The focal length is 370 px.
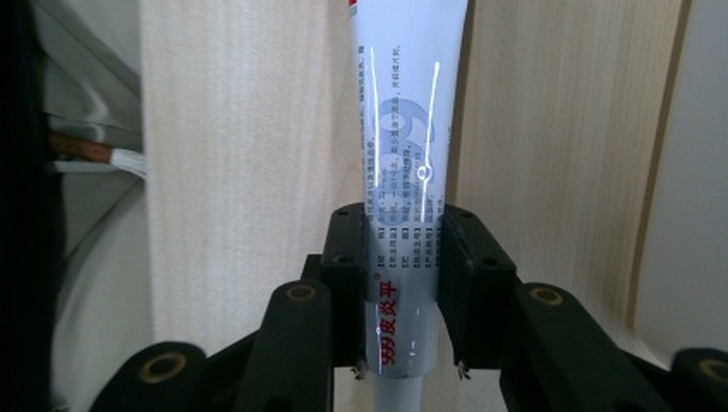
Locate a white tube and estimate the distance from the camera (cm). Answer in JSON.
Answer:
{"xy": [411, 129], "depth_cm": 8.4}

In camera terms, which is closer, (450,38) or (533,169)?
(450,38)

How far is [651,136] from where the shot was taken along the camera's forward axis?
0.381ft

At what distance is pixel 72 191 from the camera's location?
7.93 inches

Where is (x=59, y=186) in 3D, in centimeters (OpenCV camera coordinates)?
(-16.0, -1.0, 19.4)

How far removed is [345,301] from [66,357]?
226 mm

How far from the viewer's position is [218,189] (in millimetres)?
119

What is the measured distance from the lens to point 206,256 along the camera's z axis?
0.402 feet

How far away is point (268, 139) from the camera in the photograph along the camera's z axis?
4.61 inches

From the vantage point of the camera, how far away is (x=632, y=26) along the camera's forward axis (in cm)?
11.2

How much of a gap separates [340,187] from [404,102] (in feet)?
0.143

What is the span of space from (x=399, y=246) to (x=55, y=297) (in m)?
0.217

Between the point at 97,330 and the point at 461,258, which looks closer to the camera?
the point at 461,258

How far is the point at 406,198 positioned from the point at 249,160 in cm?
5.7

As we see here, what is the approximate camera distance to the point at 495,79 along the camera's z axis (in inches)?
4.50

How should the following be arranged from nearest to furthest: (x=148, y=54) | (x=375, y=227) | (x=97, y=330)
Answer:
(x=375, y=227) < (x=148, y=54) < (x=97, y=330)

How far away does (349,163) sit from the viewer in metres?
0.118

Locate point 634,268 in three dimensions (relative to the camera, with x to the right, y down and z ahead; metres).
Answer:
(0.089, 0.021, 0.121)
